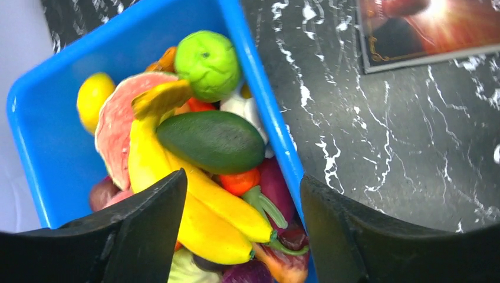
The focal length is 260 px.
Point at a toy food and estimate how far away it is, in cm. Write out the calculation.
Location: (200, 159)
Opposite edges: (163, 146), (262, 139)
Size in the image = √((262 - 163)² + (146 - 139)²) = 99 px
True size ≈ 9.0 cm
Distance = focal length × true size / size in the image = 260 × 9.0 / 99 = 23.6 cm
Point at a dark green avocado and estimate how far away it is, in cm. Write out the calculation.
Location: (213, 141)
Opposite edges: (159, 142), (263, 142)
Size in the image = 263 - 159 = 104 px
True size ≈ 9.4 cm
Distance = focal length × true size / size in the image = 260 × 9.4 / 104 = 23.5 cm
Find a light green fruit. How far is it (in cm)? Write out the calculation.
Location: (207, 63)
Opposite edges: (187, 36), (231, 93)
Size in the image = √((231 - 187)² + (93 - 36)²) = 72 px
True size ≈ 6.7 cm
Distance = focal length × true size / size in the image = 260 × 6.7 / 72 = 24.2 cm
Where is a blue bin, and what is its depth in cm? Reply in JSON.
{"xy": [40, 147], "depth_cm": 30.9}
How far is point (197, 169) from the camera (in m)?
0.264
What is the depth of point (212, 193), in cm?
24.7
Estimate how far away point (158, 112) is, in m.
0.231
